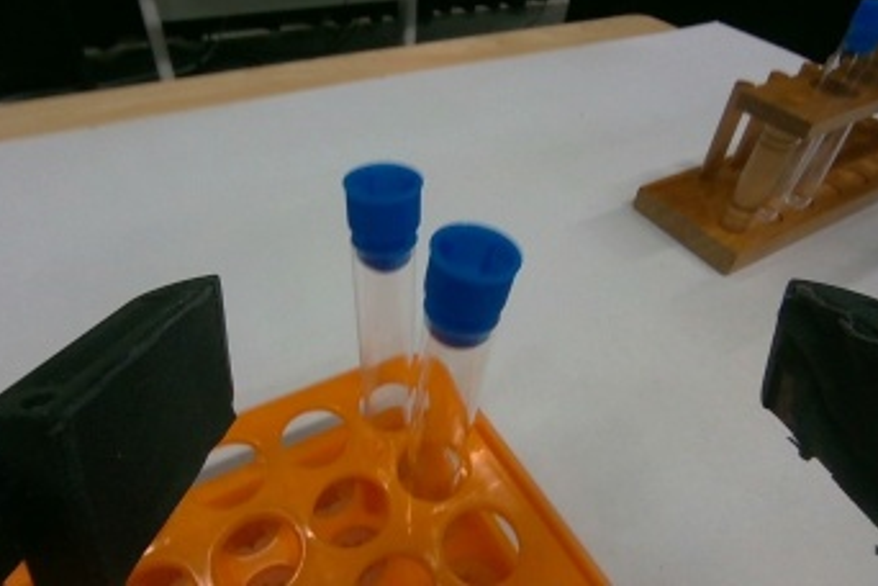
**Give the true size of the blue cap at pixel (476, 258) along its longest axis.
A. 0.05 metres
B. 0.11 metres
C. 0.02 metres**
C

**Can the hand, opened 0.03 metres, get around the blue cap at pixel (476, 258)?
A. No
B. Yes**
B

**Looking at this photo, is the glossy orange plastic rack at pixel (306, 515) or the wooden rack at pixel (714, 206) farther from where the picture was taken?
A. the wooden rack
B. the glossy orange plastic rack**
A

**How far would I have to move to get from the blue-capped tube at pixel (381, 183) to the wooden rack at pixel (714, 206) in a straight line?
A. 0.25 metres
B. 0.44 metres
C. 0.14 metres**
A

